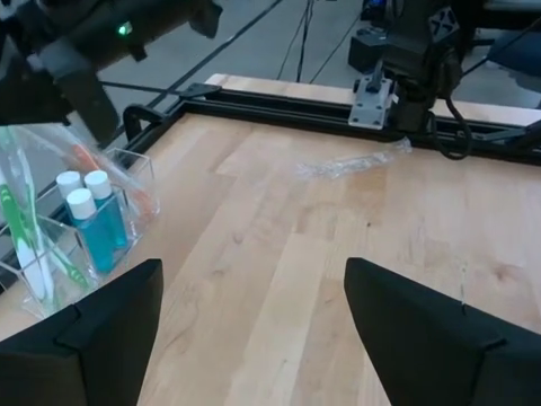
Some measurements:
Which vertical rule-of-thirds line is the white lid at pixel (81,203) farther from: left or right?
right

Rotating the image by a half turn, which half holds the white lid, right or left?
right

